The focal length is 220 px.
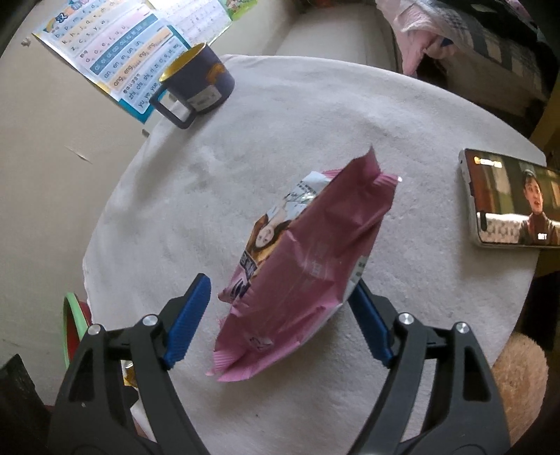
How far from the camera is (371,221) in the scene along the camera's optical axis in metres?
0.09

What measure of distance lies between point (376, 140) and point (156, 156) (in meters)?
0.30

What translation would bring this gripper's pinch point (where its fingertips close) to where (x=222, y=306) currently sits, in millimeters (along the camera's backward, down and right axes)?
(-28, 32, -46)

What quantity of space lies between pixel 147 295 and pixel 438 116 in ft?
1.12

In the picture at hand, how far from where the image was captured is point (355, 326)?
0.12 meters

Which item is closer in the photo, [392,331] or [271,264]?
[392,331]

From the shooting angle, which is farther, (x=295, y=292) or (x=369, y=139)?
(x=369, y=139)

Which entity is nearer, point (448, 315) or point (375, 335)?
point (375, 335)

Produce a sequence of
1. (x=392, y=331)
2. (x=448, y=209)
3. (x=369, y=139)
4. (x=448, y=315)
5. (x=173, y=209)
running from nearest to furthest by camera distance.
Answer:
(x=392, y=331), (x=448, y=315), (x=448, y=209), (x=369, y=139), (x=173, y=209)

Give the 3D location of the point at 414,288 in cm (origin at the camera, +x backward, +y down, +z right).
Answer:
(-10.9, 4.2, 8.4)

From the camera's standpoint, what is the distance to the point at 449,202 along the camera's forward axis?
0.11 m

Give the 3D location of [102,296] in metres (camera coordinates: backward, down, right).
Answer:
(-0.243, 0.123, -0.284)

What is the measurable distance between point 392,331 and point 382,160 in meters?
0.12

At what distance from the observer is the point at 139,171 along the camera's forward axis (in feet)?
0.98

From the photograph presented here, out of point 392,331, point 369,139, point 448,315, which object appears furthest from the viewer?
point 369,139

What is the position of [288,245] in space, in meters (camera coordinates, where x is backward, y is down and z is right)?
(-0.095, 0.011, 0.004)

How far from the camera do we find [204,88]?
0.23 meters

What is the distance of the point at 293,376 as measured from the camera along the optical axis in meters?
0.12

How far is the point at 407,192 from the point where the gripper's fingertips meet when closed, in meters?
0.10

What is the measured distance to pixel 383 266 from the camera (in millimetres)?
122

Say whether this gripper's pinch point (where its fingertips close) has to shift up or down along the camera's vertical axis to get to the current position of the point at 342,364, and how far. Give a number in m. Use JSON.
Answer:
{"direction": "down", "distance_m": 0.055}

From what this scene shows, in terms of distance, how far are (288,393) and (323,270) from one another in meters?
0.10

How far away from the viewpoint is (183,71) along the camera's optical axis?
0.20 metres

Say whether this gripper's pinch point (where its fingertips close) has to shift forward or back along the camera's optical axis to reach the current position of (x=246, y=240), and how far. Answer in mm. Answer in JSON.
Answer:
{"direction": "forward", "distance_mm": 39}

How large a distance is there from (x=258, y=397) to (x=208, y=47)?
1.235 feet

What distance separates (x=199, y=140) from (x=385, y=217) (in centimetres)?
23.1

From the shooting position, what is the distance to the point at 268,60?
0.26 meters
